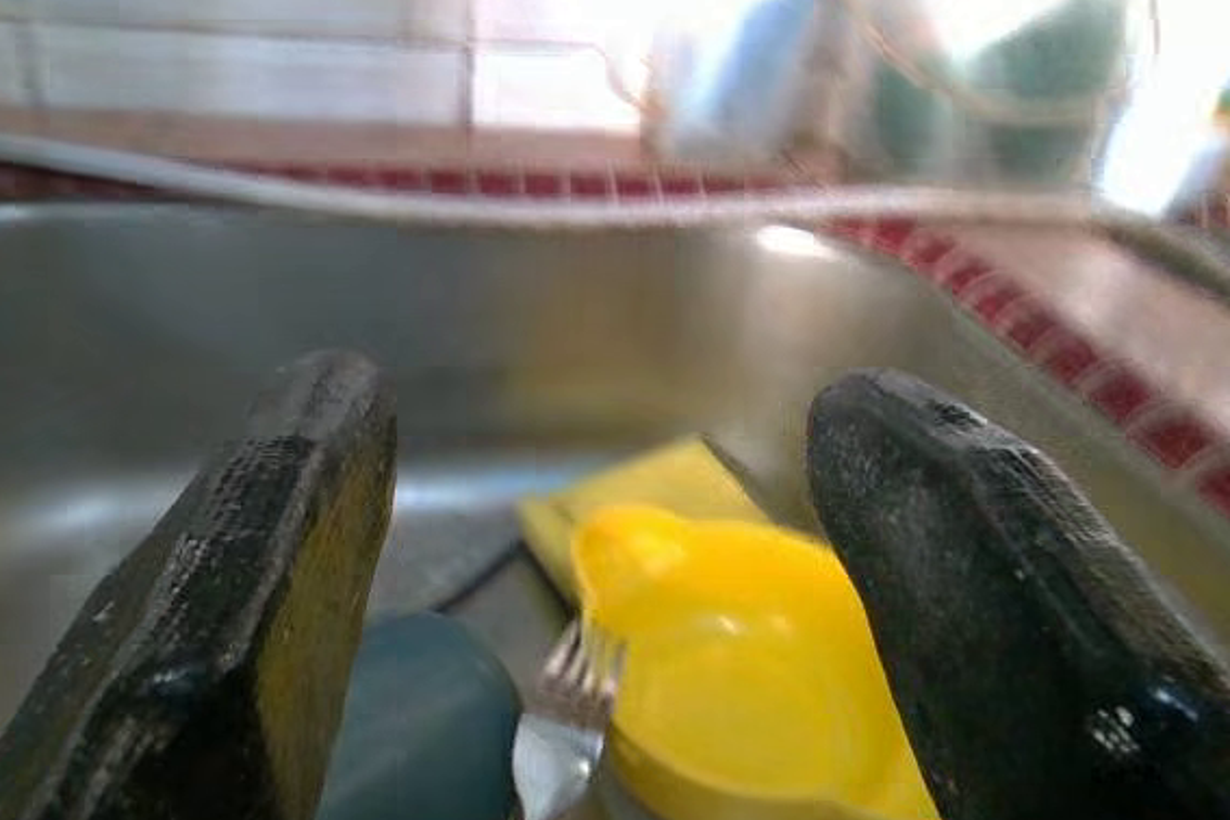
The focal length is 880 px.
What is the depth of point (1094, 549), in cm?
6.5
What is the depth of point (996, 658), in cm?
6.8
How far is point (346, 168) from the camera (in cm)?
35.0
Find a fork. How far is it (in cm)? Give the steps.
Location: (558, 749)
Opposite edges: (520, 728), (602, 750)
Span in the image = √((602 - 520)² + (750 - 728)²) = 85 px
Actual span ≈ 2.5 cm
Distance from the camera = focal length · actual span / span in the image = 880 · 2.5 / 85 = 25.9 cm
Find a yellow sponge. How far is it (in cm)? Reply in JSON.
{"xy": [677, 478], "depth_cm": 38.8}
